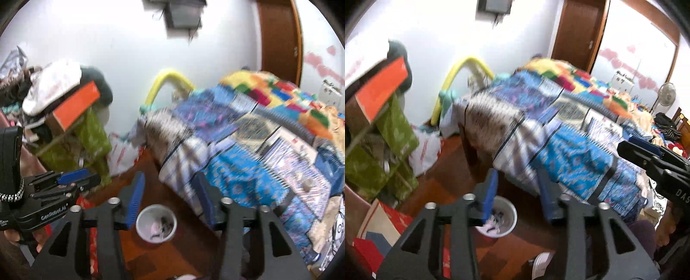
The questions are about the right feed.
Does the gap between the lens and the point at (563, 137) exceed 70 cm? No
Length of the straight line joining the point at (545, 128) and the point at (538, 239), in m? Around 0.593 m
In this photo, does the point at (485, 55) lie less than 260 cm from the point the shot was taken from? Yes
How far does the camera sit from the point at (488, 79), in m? Around 1.342 m
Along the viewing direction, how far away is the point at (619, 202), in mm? Around 344 mm
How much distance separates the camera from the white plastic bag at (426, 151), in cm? Around 69.2 cm
